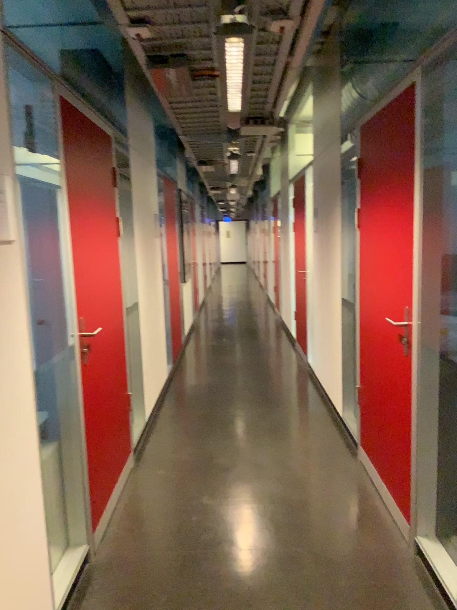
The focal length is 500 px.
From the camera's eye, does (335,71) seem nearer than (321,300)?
Yes

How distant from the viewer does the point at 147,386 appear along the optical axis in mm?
4172

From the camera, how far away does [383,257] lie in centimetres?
263

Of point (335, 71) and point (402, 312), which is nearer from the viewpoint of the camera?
point (402, 312)

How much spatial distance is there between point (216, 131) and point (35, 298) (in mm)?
2633

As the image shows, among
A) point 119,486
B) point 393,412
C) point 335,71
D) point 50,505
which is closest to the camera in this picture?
point 50,505

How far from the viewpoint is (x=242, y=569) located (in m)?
2.25

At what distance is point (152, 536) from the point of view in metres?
2.52

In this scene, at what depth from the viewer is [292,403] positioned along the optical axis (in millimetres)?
4418

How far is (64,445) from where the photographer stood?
2.25 m

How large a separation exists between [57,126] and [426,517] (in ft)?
7.74

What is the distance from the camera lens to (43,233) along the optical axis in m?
2.13

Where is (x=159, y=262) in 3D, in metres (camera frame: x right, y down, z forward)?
(-0.67, -0.35, 4.93)

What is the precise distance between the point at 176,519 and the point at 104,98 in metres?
2.74

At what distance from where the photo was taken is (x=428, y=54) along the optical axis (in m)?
2.05

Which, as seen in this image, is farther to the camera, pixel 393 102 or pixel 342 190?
pixel 342 190

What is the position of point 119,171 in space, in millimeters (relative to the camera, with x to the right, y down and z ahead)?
(-720, -840, 3348)

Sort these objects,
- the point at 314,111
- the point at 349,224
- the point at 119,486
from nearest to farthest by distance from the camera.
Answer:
the point at 119,486 < the point at 349,224 < the point at 314,111

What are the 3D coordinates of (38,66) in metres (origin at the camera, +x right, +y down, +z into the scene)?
(-0.77, -0.94, 2.05)

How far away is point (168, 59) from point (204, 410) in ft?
9.46

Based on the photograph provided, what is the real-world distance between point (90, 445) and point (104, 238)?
3.60ft

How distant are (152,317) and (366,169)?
2.35 meters

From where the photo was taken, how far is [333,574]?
221 centimetres
